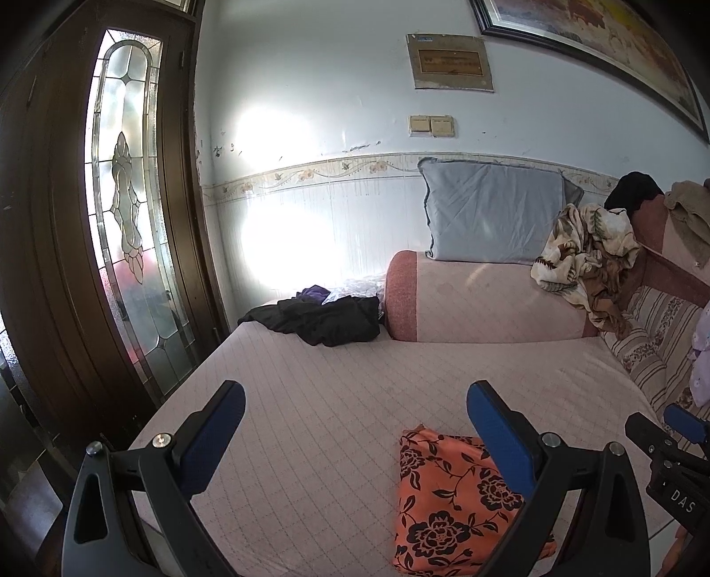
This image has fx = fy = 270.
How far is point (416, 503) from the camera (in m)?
0.292
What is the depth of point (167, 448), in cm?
6.1
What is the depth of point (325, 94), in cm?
86.2
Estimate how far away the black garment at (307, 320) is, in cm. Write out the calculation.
Physical span ~ 13.6 cm
Opposite edges: (307, 301), (309, 344)
Span in pixels = sqrt((309 - 307)**2 + (344 - 301)**2) = 43 px
Depth = focal length * physical span / span in pixels = 270 * 13.6 / 43 = 85.4 cm
